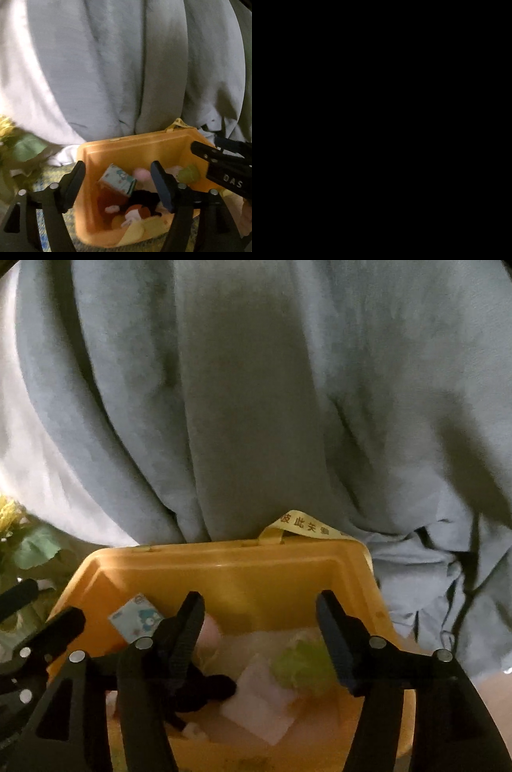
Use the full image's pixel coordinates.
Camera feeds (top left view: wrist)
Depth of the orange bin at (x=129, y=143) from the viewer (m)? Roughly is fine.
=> About 0.25 m
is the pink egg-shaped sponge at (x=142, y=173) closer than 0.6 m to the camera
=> Yes
